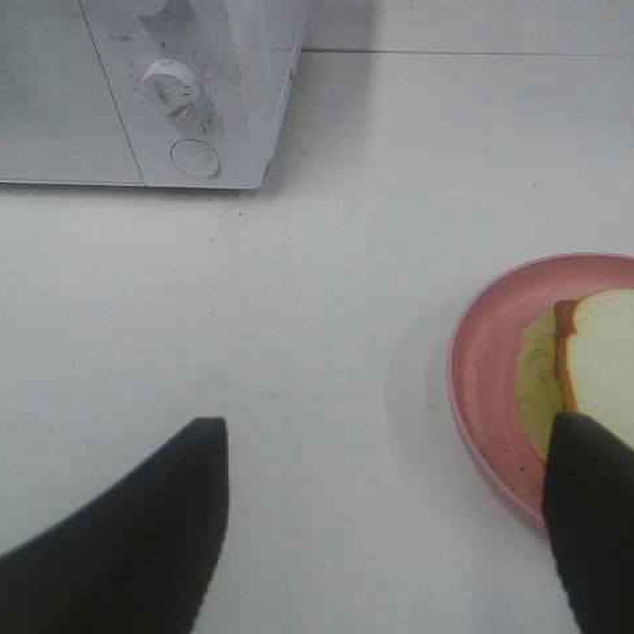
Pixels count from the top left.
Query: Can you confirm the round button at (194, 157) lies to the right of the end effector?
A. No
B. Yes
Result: A.
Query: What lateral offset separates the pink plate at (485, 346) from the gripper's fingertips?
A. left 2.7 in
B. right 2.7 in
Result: B.
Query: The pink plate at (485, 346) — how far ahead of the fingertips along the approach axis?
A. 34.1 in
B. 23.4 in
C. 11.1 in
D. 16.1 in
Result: C.
